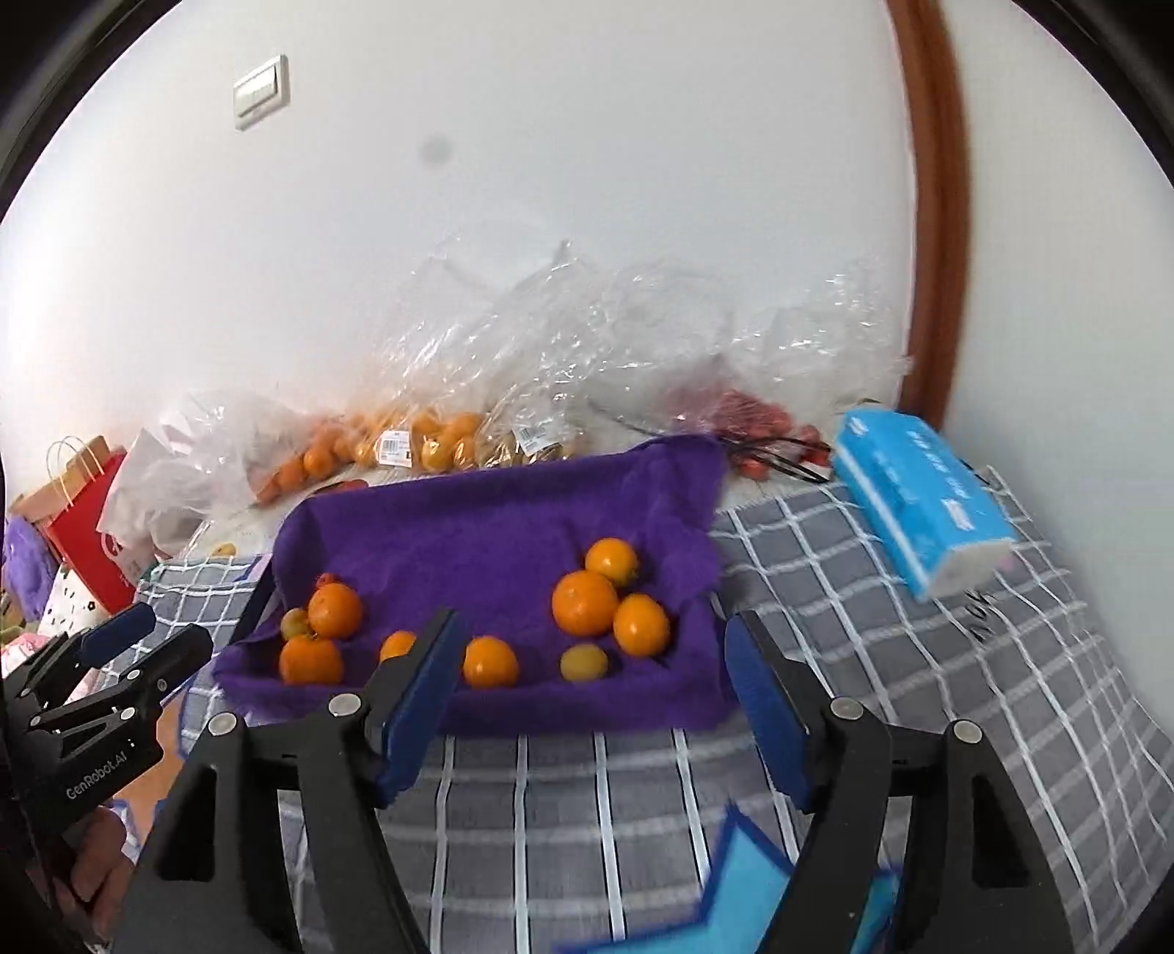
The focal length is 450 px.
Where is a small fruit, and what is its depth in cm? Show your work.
Location: (585, 601)
Opposite edges: (573, 635), (593, 572)
Size in the image = √((593 − 573)² + (635 − 572)²) = 66 px
Real size ≈ 4.0 cm
Distance from the camera = focal length × real size ÷ size in the image = 450 × 4.0 ÷ 66 = 27.3 cm
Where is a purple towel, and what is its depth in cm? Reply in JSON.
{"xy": [483, 544], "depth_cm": 34.7}
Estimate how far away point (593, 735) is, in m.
0.221
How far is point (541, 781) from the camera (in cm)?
20.1
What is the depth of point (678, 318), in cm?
31.4
